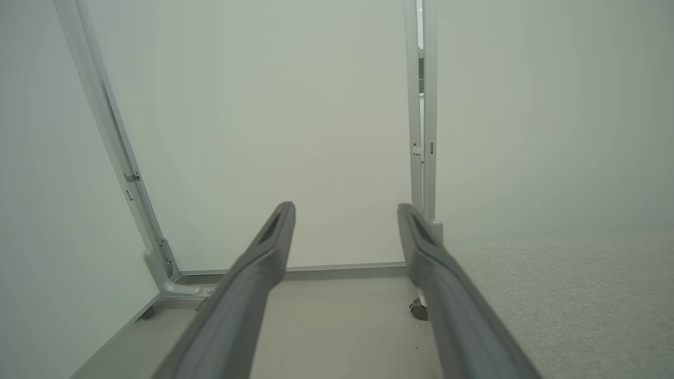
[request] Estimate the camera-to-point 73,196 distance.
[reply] About 670 mm.
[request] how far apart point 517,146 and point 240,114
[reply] About 863 mm.
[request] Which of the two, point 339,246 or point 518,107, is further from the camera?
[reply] Point 339,246.
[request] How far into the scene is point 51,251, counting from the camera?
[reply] About 607 mm.
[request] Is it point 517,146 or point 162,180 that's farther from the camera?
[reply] Point 162,180.
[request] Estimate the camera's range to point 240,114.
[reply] About 827 mm.
